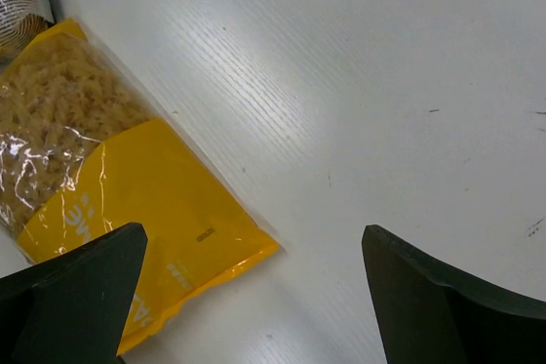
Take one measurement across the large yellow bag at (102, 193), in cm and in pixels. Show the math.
Real span ≈ 15.1 cm
Endpoints: (32, 258), (172, 129)
Span in pixels = √((172 − 32)² + (258 − 129)²) = 190 px
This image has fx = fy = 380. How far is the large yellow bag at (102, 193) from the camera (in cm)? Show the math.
Depth = focal length × real span ÷ span in pixels = 380 × 15.1 ÷ 190 = 30.2 cm
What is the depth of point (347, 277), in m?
0.31
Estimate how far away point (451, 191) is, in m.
0.30
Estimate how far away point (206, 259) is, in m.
0.29
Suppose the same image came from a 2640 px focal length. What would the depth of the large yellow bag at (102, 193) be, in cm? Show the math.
Depth = focal length × real span ÷ span in pixels = 2640 × 15.1 ÷ 190 = 209.8 cm
